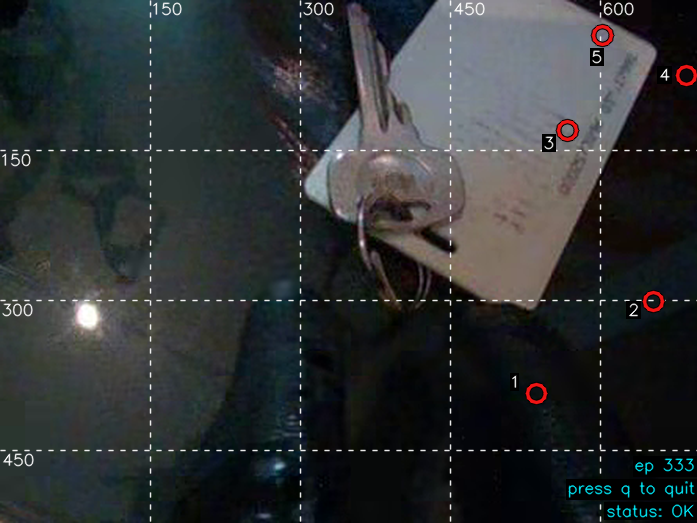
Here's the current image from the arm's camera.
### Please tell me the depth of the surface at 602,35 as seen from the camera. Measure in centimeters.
15.9

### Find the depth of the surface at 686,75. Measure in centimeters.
16.0

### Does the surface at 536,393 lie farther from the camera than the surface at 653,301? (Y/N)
N

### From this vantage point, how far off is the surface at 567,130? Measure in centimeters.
14.7

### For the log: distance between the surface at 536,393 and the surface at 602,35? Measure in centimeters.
12.2

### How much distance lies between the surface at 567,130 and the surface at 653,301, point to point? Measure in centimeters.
4.3

